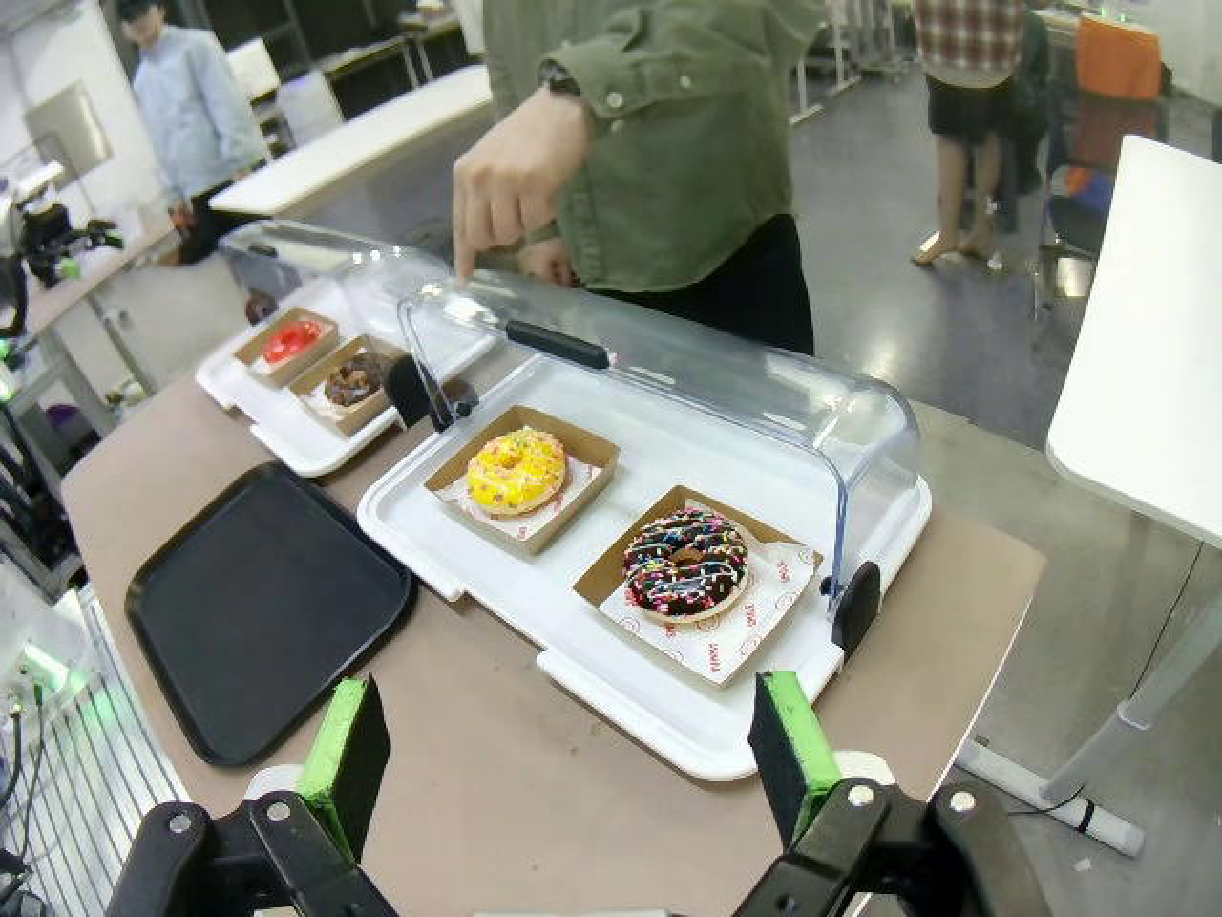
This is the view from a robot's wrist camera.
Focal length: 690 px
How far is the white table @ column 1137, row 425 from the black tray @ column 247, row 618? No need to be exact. 36 inches or so.
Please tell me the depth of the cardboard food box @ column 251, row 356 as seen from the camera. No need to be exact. Looks like 38 inches.
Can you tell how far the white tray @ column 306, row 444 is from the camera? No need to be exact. Looks like 30 inches.
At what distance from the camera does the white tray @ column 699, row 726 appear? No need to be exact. Around 18 inches.
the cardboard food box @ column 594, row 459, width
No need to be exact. Around 5 inches across.
